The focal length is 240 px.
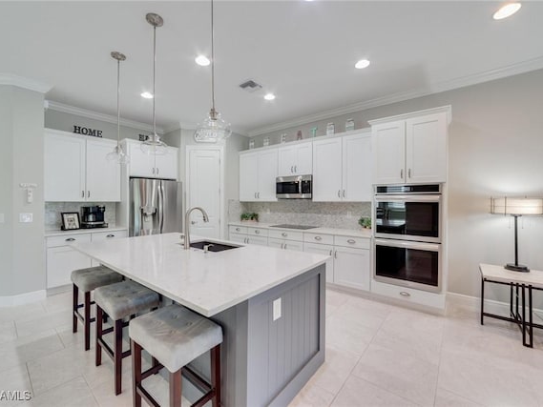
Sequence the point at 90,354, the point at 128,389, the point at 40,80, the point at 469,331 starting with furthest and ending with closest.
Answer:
the point at 40,80 → the point at 469,331 → the point at 90,354 → the point at 128,389

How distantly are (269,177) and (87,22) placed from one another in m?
3.23

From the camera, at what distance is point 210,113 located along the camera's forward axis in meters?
2.05

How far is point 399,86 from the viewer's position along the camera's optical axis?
321 centimetres

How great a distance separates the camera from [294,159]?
433 cm

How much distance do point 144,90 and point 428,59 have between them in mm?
3486

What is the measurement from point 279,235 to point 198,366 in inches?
104

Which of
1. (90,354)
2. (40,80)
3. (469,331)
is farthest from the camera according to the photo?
(40,80)

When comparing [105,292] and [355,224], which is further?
[355,224]

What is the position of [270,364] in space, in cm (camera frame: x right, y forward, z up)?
(-1, 150, -100)

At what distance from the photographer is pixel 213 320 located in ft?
4.94

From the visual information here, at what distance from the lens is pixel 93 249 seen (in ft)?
7.26

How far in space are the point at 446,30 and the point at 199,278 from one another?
2.88 m

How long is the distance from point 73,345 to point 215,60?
3.14m

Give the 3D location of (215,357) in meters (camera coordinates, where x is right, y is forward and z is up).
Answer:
(-0.33, 1.41, -0.90)

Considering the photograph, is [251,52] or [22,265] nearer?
[251,52]

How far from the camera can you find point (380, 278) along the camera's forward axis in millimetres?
3210

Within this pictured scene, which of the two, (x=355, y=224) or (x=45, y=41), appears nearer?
(x=45, y=41)

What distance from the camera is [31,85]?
3091 mm

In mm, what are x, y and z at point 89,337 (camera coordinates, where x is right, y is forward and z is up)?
(-1644, 2184, -1213)

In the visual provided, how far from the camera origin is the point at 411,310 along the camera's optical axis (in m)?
3.02

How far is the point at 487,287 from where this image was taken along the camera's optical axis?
2.94 m

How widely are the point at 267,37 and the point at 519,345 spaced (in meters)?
3.69
